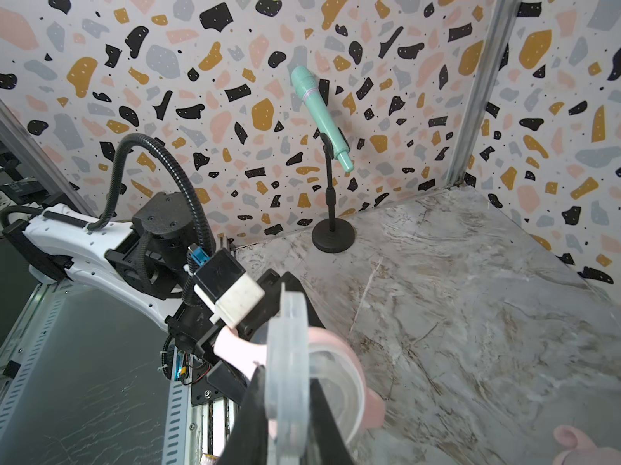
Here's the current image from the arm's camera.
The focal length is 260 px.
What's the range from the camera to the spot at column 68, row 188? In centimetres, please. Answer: Its depth is about 54.2 cm.
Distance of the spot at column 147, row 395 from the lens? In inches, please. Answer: Estimated at 19.0 in.
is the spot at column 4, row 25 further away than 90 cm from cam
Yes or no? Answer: no
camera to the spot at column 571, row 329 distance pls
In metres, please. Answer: It's 0.517 m away.
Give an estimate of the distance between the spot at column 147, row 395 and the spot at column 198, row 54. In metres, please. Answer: Somewhere around 0.633 m.
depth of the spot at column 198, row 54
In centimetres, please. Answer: 49.0 cm or so.
